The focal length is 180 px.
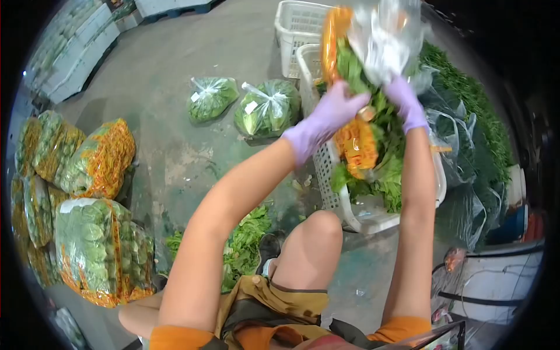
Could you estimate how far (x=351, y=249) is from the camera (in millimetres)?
744

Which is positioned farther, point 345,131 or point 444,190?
point 444,190

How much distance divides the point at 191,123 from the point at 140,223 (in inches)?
25.09

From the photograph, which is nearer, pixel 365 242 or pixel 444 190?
pixel 444 190

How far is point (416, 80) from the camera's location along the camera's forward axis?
0.30 metres

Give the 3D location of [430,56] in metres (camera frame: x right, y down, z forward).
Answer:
(0.974, -0.751, 0.654)

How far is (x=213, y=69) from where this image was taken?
3.145ft

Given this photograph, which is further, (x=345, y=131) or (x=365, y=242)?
(x=365, y=242)

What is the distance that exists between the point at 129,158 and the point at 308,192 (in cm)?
99.2

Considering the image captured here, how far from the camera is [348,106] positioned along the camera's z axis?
235mm

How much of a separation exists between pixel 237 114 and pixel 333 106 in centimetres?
69.0

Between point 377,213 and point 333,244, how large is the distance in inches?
10.72

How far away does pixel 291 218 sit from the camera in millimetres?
794

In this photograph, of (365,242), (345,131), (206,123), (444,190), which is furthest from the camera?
(206,123)

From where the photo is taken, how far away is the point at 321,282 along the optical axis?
0.36 metres

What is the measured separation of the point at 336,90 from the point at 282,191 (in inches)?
24.11

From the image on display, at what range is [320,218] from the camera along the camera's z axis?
0.39 meters

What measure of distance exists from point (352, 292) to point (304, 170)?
2.276 feet

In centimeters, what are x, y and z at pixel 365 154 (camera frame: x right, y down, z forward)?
(19.1, -4.0, 37.1)

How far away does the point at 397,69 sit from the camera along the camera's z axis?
301 mm

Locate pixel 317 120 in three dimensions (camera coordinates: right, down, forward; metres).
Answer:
(0.050, -0.070, 0.233)

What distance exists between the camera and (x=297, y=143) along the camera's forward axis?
233 mm

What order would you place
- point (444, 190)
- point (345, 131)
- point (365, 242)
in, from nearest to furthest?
point (345, 131)
point (444, 190)
point (365, 242)
